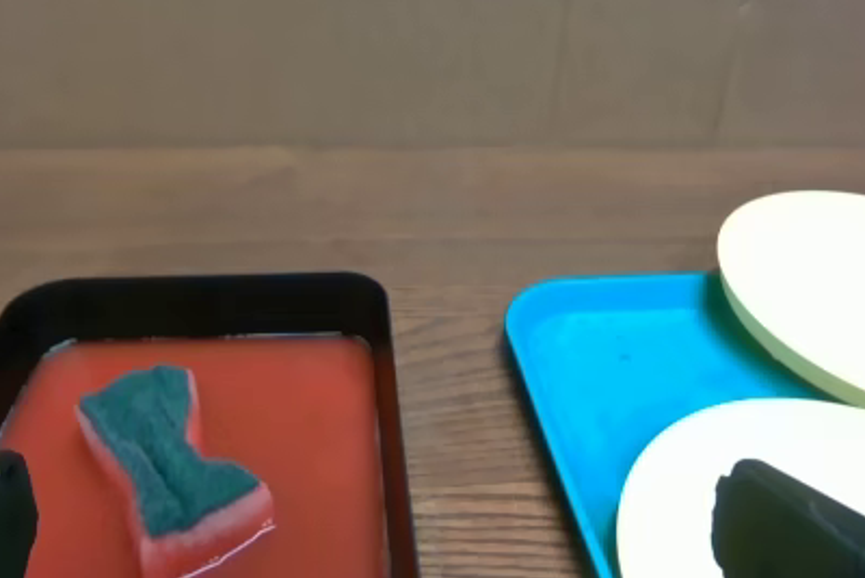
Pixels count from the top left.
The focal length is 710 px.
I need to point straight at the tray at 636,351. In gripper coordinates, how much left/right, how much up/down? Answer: Right by 13.7 cm, down by 14.2 cm
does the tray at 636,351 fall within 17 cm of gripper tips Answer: No
